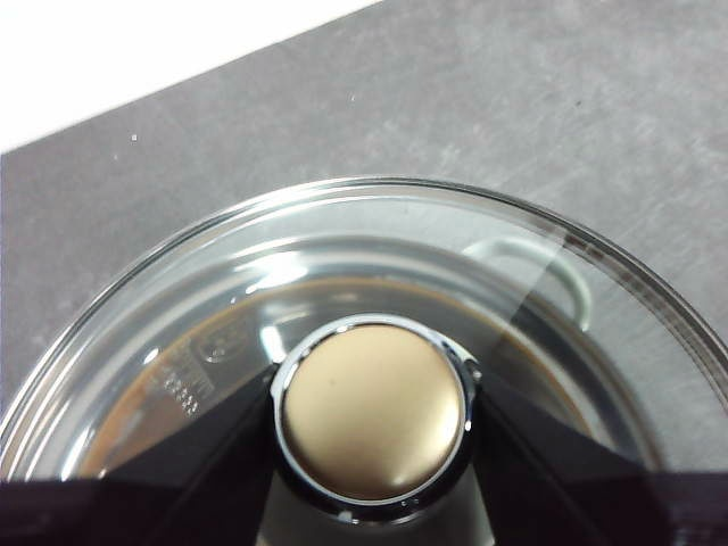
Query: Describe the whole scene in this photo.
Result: A clear glass lid with a shiny metal rim and a round, gold-topped knob is seen close up from above. Dark gripper fingers are on either side of the knob. Around the lid is a mottled grey surface, with a bright white area in the top left corner.
Query: Distance, the spot at pixel 189,390 to the knob at 374,411?
Result: around 8.3 centimeters
Query: When you look at this photo, can you tell me which of the two, the knob at 374,411 or the spot at pixel 150,234, is positioned farther away from the camera that took it?
Result: the spot at pixel 150,234
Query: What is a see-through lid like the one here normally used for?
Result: It is used to cover a pot or pan while letting the cook see the food inside.
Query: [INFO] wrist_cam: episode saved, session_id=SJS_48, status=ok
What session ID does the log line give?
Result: SJS_48
Query: is the spot at pixel 631,89 closer than 100 centimeters to the camera
Result: yes
Query: i need the depth for the spot at pixel 189,390
Result: around 15.8 centimeters
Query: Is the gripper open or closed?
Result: Partly open, around the knob
